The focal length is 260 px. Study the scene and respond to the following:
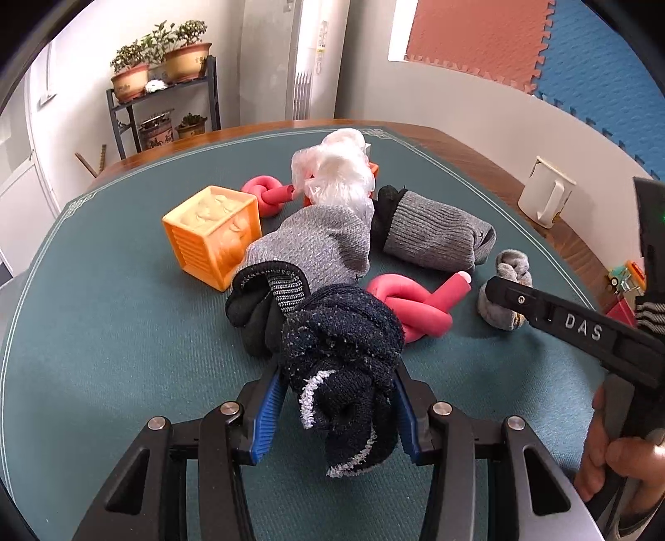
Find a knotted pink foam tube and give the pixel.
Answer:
[415, 301]

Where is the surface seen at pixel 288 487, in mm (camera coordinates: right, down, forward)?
(-25, 101, 102)

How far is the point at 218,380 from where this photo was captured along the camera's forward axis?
0.447ft

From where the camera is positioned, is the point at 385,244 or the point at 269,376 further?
the point at 385,244

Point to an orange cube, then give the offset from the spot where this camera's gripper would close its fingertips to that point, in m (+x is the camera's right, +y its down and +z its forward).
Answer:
(214, 232), offset (-0.078, -0.073, 0.017)

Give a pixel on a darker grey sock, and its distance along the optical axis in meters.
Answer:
(437, 232), 0.188 meters

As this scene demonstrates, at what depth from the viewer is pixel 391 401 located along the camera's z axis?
0.093 metres

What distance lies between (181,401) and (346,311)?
116mm

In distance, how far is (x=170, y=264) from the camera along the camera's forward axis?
0.193 meters

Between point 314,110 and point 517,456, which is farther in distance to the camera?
point 314,110

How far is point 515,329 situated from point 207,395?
0.236 meters

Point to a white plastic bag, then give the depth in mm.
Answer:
(336,170), 164 mm

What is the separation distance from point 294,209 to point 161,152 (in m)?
0.443

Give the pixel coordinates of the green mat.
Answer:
[104, 333]

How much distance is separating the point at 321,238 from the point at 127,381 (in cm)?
16.5

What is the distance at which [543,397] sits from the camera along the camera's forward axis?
5.38 inches

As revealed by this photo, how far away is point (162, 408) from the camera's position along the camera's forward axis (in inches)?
4.63

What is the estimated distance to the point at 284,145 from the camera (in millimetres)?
387

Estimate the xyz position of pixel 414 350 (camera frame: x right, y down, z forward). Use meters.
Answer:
(0.052, 0.039, 0.161)

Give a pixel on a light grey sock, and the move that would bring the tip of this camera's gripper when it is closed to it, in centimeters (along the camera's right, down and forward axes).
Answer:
(320, 246), offset (-0.9, -6.2, 1.7)

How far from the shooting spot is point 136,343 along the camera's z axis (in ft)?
0.465

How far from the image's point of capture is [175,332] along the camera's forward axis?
0.153m

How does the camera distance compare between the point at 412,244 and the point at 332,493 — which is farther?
the point at 412,244
